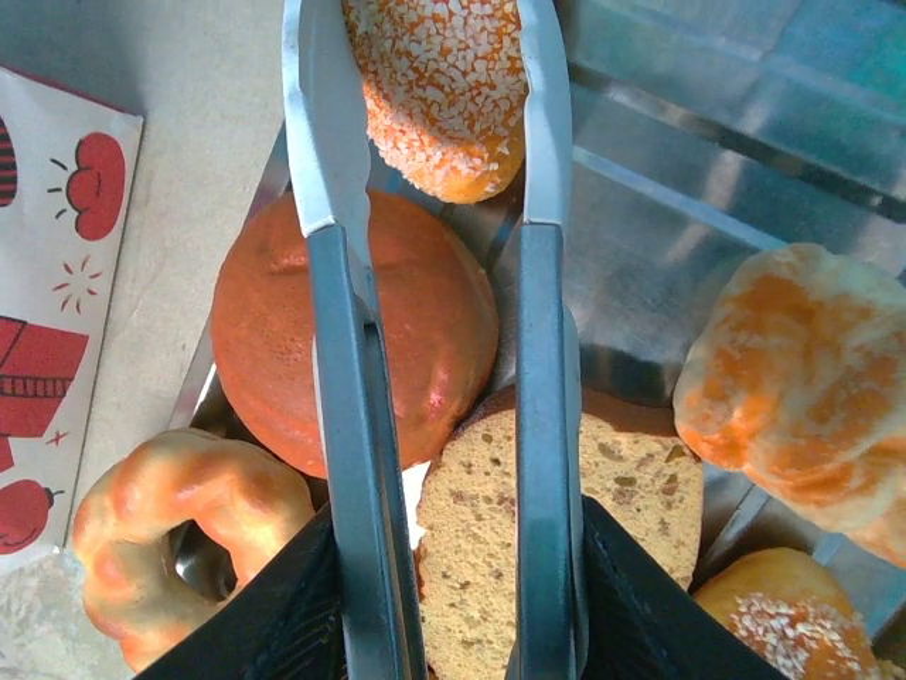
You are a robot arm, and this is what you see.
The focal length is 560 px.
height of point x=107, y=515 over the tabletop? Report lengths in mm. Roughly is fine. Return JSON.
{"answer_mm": 36}

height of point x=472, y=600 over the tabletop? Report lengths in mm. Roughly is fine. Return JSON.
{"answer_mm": 25}

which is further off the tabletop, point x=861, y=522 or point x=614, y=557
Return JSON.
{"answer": "point x=614, y=557"}

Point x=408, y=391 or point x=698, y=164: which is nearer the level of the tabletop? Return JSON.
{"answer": "point x=698, y=164"}

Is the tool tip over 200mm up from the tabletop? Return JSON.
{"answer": false}

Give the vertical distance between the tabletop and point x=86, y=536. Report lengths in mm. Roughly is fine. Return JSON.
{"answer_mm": 37}

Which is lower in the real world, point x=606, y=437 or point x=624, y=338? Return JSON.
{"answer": "point x=624, y=338"}

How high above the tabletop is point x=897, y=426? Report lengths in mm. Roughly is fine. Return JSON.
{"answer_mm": 50}

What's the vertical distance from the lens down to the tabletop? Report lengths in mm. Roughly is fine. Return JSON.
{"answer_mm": 181}

